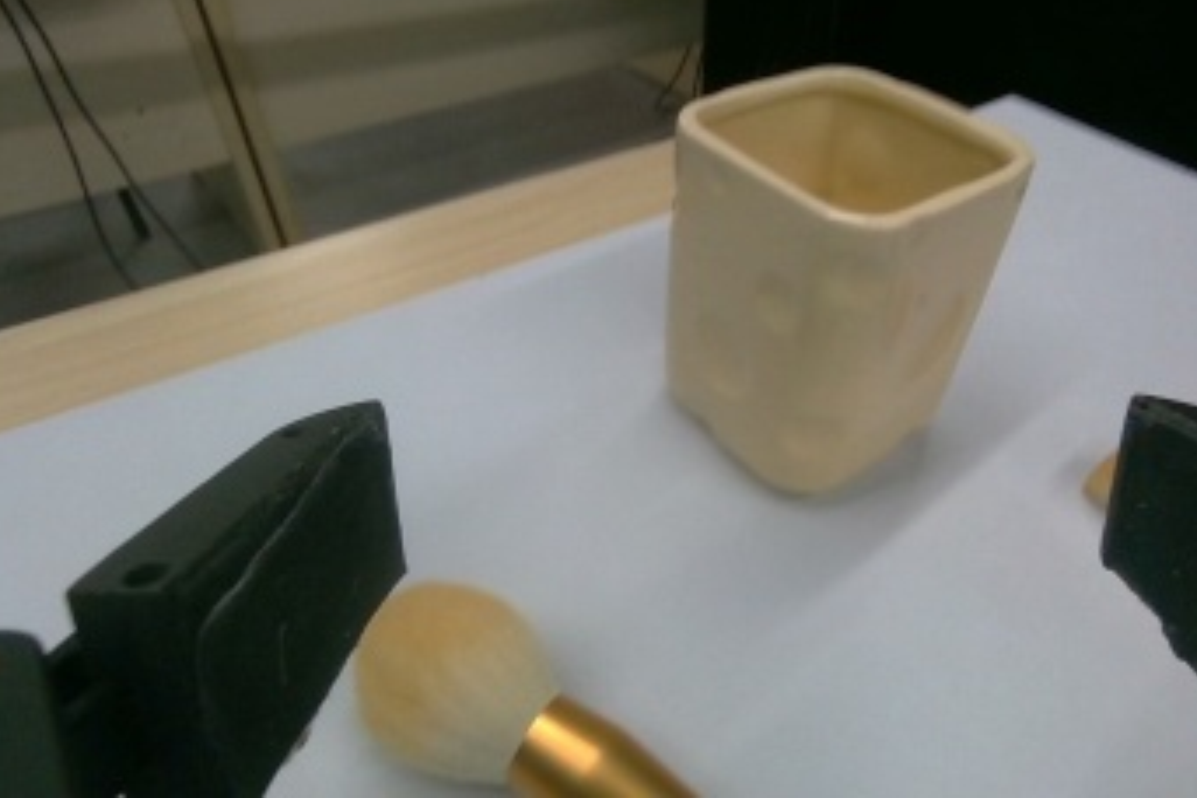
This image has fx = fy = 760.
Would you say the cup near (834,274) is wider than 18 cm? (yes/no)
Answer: no
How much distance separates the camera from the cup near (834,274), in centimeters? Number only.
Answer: 19
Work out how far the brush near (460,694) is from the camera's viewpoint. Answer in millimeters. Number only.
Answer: 167
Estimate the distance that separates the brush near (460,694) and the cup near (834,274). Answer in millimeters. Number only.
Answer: 132
